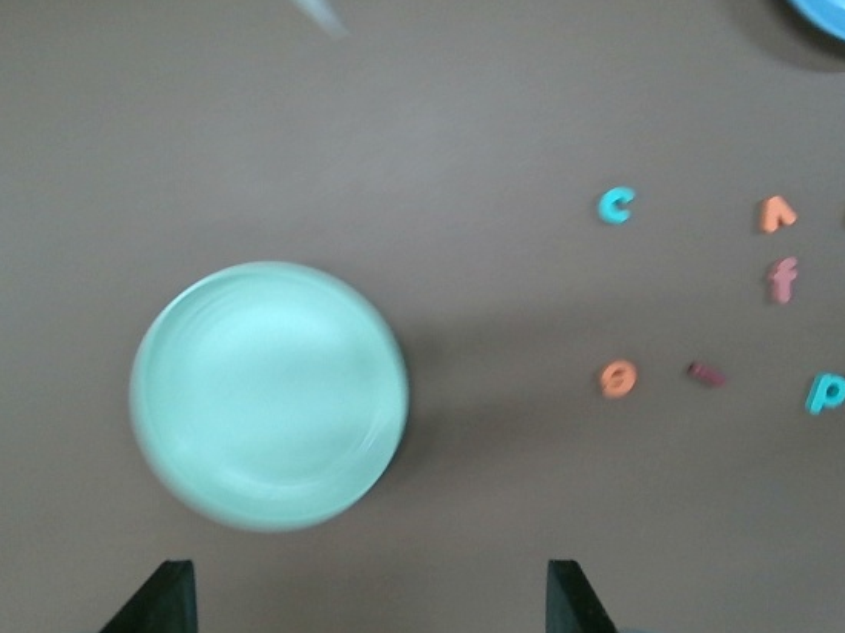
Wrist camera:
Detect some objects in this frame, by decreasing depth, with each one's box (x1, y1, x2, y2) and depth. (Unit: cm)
1. orange letter: [601, 360, 638, 398]; 45.8 cm
2. blue plate: [131, 263, 409, 530]; 45.2 cm
3. pink letter: [768, 257, 797, 304]; 44.5 cm
4. orange letter: [760, 195, 797, 234]; 43.6 cm
5. blue letter: [598, 186, 635, 224]; 43.1 cm

